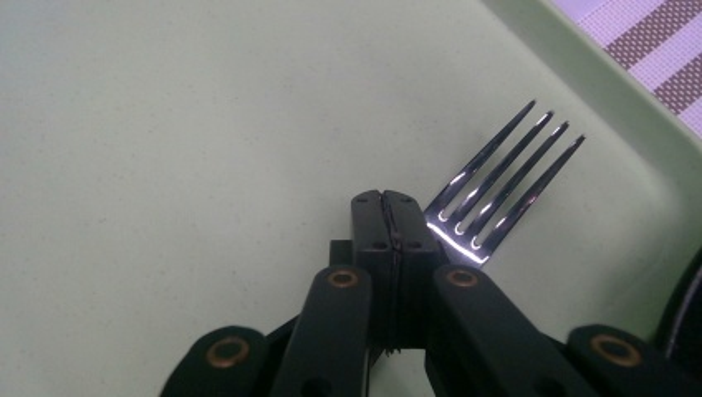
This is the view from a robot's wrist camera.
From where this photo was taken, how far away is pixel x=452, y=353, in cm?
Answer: 6
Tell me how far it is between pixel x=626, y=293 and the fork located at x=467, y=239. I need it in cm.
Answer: 6
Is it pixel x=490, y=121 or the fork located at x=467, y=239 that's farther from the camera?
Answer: pixel x=490, y=121
